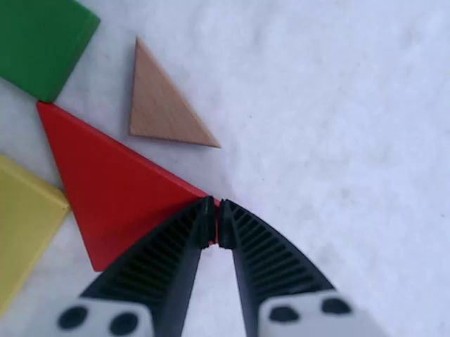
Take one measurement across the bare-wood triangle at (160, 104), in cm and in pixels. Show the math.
True span ~ 2.3 cm
Edges: (129, 129), (179, 91)
Apparent span = sqrt((179 - 129)**2 + (129 - 91)**2) = 63 px
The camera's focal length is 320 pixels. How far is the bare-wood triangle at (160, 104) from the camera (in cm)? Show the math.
Distance from the camera = focal length * true span / apparent span = 320 * 2.3 / 63 = 11.7 cm
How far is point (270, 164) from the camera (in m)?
0.133
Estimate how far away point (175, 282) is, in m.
0.088
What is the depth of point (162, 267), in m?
0.092
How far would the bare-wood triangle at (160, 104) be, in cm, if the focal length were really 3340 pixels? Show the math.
Distance from the camera = focal length * true span / apparent span = 3340 * 2.3 / 63 = 121.9 cm
